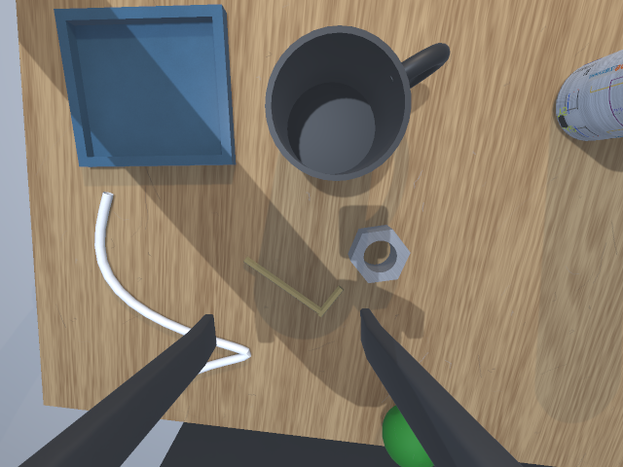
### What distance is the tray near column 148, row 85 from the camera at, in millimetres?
About 219 millimetres

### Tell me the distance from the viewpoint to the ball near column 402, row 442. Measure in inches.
About 9.0 inches

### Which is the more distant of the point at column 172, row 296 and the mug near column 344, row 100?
The point at column 172, row 296

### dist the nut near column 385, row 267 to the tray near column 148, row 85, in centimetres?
About 22.1 centimetres

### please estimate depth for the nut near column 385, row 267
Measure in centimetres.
About 23.2 centimetres

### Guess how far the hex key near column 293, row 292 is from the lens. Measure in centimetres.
About 24.6 centimetres

